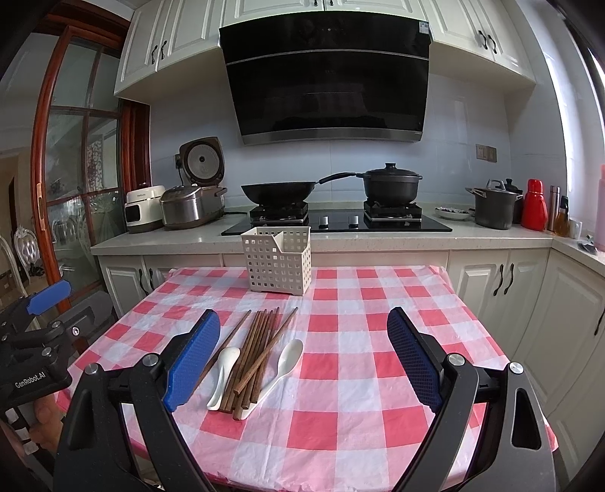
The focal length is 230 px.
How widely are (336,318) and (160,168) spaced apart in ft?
4.774

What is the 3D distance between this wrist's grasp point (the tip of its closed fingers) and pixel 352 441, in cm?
20.0

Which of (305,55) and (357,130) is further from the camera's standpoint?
(357,130)

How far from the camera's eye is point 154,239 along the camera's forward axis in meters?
0.816

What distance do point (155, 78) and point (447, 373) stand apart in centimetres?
146.7

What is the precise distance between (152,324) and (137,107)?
1529mm

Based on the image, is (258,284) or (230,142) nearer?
(258,284)

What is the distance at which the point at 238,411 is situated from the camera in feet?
0.764

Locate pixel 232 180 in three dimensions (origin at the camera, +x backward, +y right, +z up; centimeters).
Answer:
(-123.7, -40.1, 39.3)

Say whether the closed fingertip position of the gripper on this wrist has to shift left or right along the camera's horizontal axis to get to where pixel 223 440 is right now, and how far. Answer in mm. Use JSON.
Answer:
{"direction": "left", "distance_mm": 97}

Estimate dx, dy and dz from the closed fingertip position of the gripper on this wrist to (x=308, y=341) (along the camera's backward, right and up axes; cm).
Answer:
(-25.8, 0.7, -12.2)

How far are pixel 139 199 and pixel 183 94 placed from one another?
74.1cm

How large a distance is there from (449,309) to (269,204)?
72.5 cm

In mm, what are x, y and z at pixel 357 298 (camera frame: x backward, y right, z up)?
(-517, 122, -109)

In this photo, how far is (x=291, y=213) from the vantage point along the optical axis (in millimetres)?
894

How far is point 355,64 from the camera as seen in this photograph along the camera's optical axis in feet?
2.445

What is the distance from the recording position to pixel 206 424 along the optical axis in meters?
0.217

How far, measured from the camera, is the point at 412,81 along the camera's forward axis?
0.759 m

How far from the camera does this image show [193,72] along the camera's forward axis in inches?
34.18

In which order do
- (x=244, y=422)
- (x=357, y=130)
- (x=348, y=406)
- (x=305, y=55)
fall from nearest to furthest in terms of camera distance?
(x=244, y=422)
(x=348, y=406)
(x=305, y=55)
(x=357, y=130)

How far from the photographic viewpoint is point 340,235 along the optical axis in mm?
685

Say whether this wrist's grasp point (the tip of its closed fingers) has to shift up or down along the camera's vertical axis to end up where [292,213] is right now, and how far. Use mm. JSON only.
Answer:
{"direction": "up", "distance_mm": 179}

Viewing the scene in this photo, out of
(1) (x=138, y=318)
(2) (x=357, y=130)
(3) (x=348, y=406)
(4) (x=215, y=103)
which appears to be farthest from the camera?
(4) (x=215, y=103)

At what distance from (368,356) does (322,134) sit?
1005 mm

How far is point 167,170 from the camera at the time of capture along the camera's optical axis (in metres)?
1.256

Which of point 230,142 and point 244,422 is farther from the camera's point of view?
point 230,142

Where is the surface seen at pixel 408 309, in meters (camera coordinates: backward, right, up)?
(-0.449, 0.220, -0.124)
